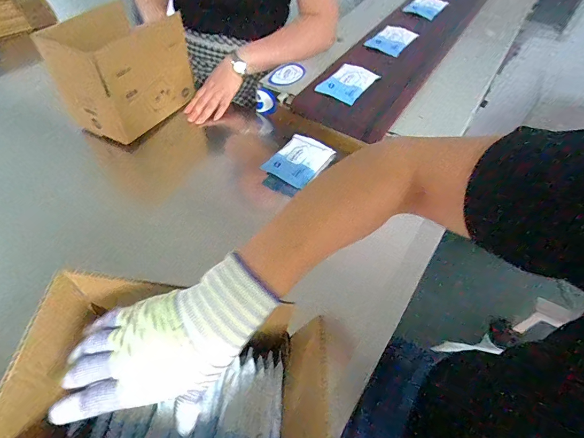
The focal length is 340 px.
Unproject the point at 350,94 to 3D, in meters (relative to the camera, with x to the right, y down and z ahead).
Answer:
(0.125, -0.272, 0.755)

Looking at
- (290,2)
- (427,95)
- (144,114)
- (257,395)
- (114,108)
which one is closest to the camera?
(257,395)

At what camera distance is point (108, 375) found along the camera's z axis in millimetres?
246

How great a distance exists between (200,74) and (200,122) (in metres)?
0.265

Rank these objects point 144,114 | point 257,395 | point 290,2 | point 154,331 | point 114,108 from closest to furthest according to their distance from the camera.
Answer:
point 154,331
point 257,395
point 114,108
point 144,114
point 290,2

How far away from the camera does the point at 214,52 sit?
1.037m

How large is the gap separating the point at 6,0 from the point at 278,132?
1088 millimetres

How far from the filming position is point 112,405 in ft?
0.786

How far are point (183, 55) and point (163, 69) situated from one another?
7.2 cm

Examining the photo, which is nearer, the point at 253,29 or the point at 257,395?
the point at 257,395

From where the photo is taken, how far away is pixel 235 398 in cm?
35.2

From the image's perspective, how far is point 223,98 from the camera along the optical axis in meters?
0.814

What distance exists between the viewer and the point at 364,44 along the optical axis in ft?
3.054

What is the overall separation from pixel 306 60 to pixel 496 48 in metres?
0.719

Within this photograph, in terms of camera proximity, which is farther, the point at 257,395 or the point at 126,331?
the point at 257,395

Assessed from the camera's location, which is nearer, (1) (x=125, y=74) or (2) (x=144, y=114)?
(1) (x=125, y=74)

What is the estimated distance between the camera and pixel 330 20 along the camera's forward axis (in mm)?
925

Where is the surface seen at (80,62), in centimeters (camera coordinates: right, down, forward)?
(-39.1, -28.9, 60.8)

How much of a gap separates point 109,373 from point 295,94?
0.663 m

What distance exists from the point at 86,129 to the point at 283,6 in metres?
0.623

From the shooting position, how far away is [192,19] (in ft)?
3.233

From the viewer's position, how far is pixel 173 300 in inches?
10.06

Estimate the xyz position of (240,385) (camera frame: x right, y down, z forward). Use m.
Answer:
(-0.055, 0.176, 0.357)
